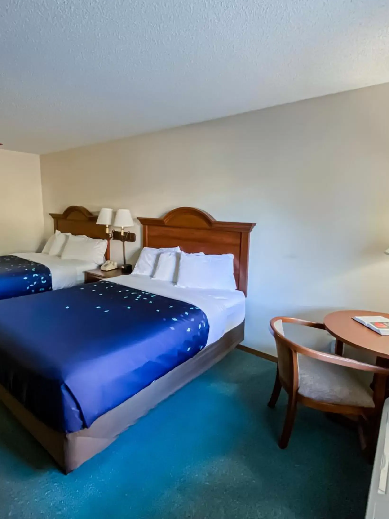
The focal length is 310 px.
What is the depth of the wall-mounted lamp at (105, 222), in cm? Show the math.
Edges: (108, 208), (105, 239)
True size ≈ 39.0 cm
Size in the image = √((108 - 105)² + (239 - 208)²) = 31 px
Depth = focal length × true size / size in the image = 310 × 39.0 / 31 = 390.0 cm
